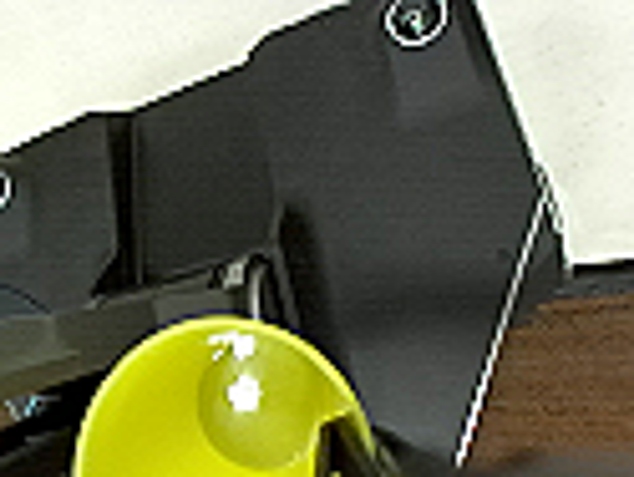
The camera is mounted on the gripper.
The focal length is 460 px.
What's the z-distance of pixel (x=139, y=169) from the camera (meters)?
about 0.565 meters
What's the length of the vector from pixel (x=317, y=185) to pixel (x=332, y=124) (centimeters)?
about 6.4 centimeters
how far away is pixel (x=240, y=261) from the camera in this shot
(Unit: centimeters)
about 36.9 centimeters
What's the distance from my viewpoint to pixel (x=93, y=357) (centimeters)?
about 21.9 centimeters
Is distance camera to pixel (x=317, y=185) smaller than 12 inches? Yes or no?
no
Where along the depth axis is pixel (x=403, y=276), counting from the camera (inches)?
about 15.8 inches
